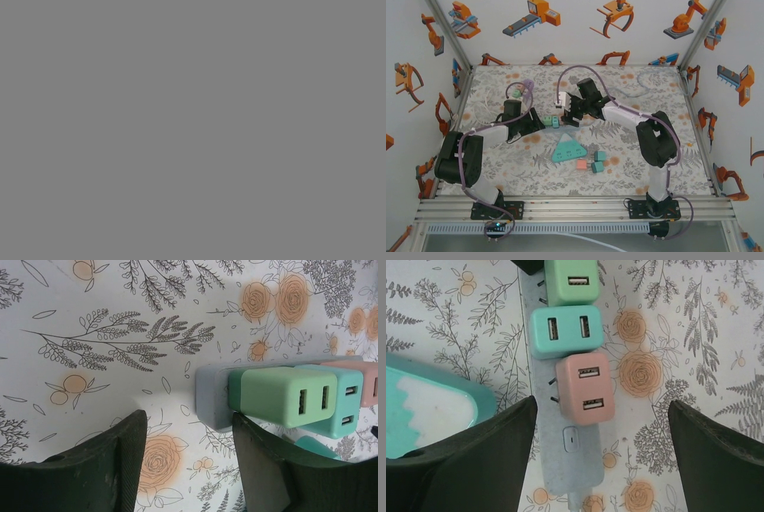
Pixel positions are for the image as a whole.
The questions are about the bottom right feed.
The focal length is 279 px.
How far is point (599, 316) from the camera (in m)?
0.16
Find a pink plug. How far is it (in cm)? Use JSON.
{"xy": [584, 388], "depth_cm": 15.8}
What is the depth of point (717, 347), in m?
0.26
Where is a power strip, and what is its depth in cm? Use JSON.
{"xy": [563, 466], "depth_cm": 19.7}
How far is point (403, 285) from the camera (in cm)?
20.2
